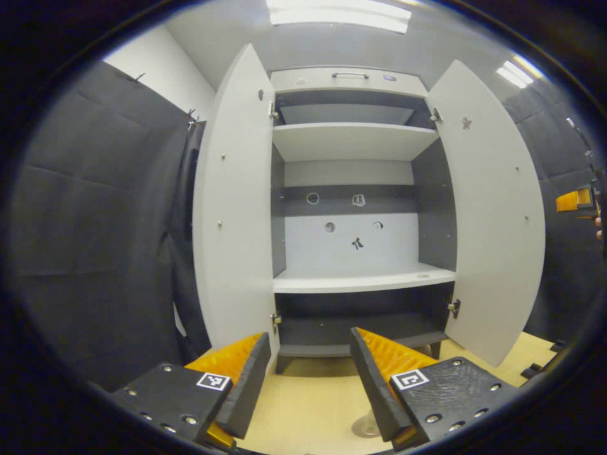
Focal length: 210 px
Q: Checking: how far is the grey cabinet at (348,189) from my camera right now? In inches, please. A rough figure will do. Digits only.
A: 28
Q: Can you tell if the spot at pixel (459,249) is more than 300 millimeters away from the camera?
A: yes
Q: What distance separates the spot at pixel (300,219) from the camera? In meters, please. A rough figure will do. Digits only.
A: 0.74
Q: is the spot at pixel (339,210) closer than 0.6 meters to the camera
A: no
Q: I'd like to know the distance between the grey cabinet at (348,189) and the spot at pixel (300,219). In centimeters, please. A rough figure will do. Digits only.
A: 22
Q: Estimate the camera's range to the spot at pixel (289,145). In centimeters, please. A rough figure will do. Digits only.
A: 60
